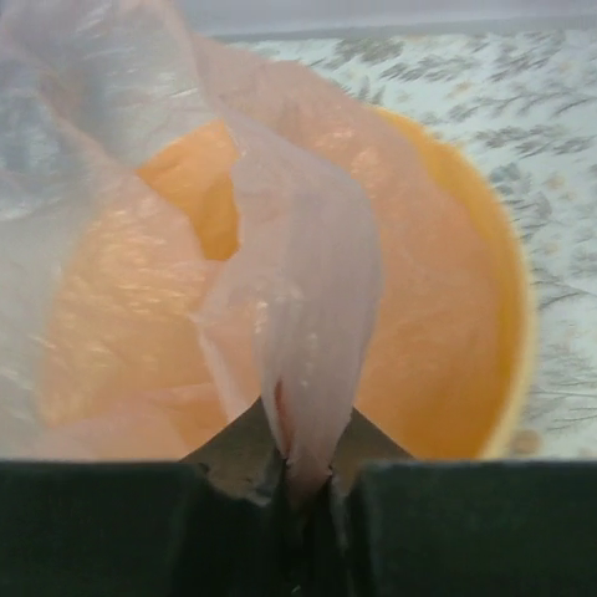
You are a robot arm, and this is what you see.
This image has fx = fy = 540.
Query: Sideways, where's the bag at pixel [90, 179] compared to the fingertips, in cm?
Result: Something like 10.4 cm left.
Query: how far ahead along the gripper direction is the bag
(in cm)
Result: Around 13.0 cm forward.
